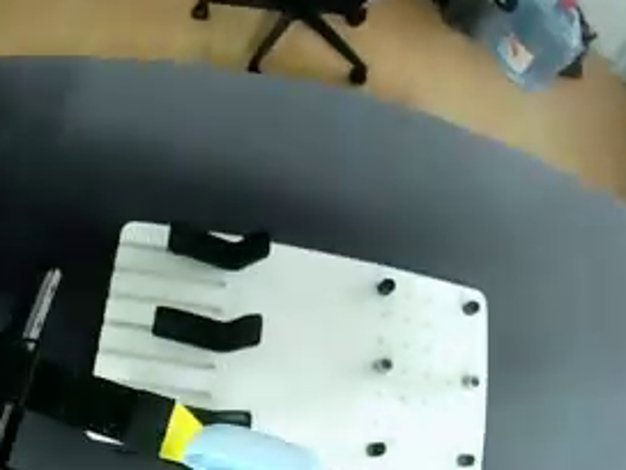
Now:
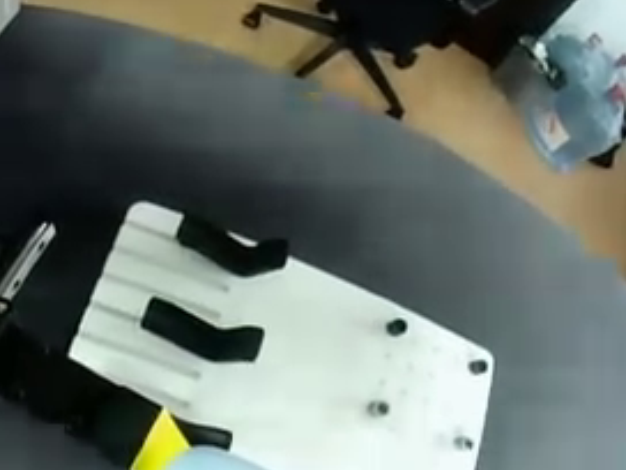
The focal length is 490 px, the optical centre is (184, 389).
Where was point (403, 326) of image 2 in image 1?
[392, 284]
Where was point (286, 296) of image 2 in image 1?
[278, 279]
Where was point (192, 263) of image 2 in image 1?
[187, 268]
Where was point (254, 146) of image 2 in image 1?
[222, 147]
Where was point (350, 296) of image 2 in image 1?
[338, 267]
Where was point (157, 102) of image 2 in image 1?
[125, 125]
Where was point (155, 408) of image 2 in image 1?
[170, 403]
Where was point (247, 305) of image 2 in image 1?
[244, 295]
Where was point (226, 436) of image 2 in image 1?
[246, 416]
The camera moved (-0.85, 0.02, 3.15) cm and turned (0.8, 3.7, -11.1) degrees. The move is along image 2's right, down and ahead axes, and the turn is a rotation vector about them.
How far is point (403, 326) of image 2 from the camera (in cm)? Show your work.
Match in image 1: (392, 284)
Lens distortion: too large to triangulate
Estimated depth ≈ 31.4 cm
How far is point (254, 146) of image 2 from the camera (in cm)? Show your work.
Match in image 1: (222, 147)
Lens distortion: too large to triangulate
Estimated depth ≈ 33.8 cm
